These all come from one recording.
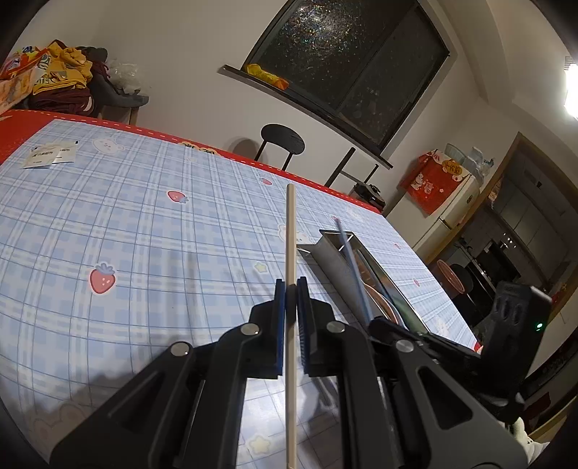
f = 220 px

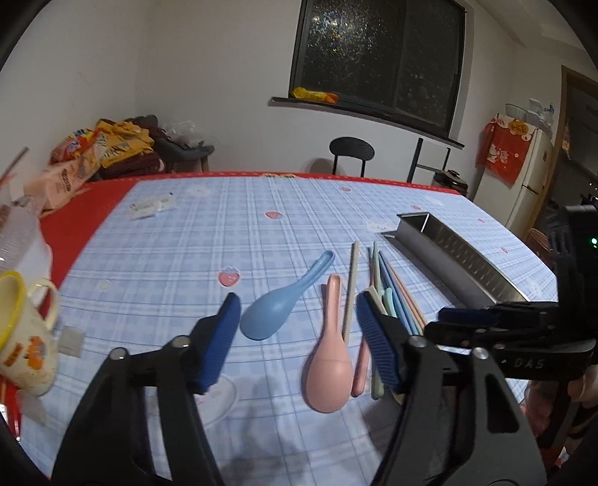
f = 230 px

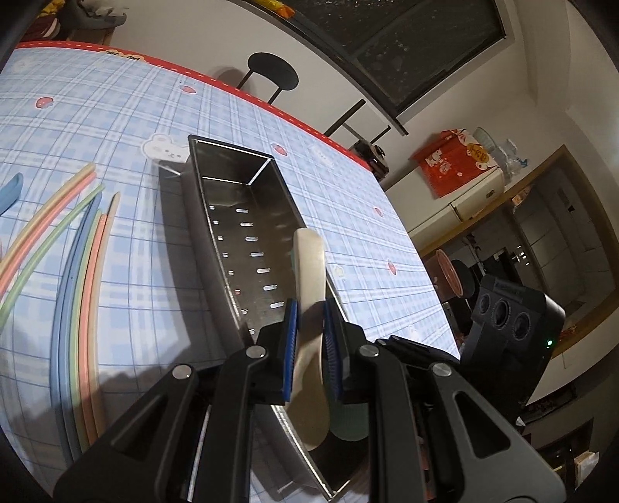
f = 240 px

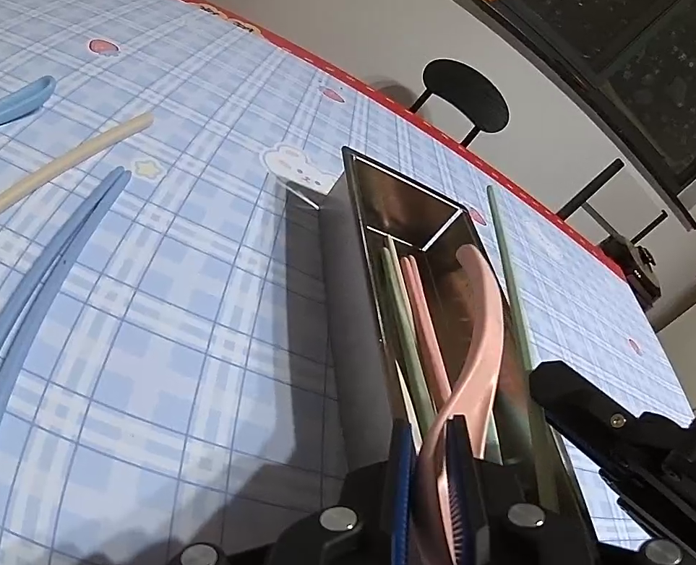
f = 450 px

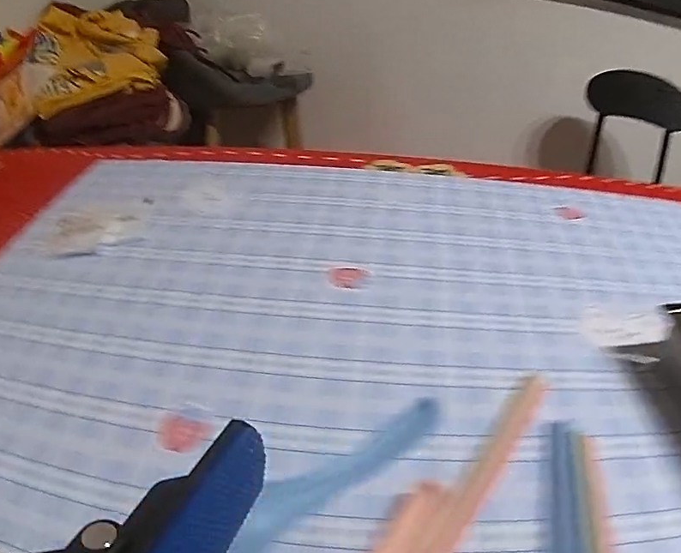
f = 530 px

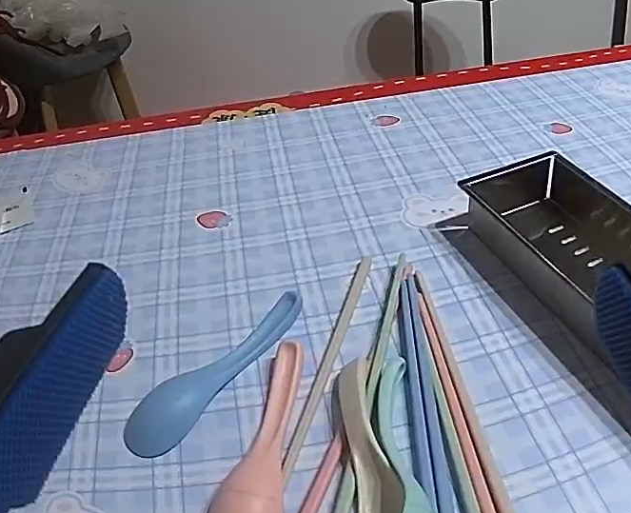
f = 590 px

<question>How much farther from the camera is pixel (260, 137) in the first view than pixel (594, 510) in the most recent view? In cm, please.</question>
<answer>94.8 cm</answer>
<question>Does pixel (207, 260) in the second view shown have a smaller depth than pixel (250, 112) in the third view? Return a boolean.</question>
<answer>True</answer>
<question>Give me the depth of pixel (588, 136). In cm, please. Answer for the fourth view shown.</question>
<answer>Approximately 122.8 cm</answer>
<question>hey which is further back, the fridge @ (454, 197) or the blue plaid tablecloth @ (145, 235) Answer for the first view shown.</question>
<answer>The fridge</answer>
